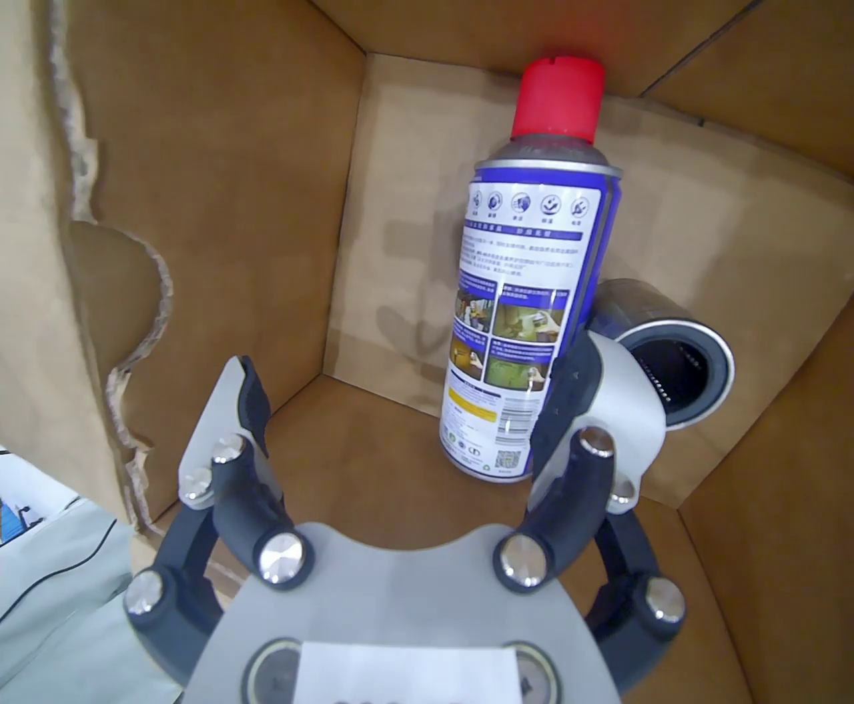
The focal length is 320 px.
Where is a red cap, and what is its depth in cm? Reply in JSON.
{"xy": [562, 91], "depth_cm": 11.2}
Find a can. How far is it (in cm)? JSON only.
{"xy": [544, 201], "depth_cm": 11.4}
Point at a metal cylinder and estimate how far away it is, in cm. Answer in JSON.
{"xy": [686, 360], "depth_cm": 12.8}
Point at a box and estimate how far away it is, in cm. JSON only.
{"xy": [221, 179], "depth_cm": 10.8}
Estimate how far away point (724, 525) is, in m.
0.171
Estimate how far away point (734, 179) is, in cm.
13.7
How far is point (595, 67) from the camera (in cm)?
11.0
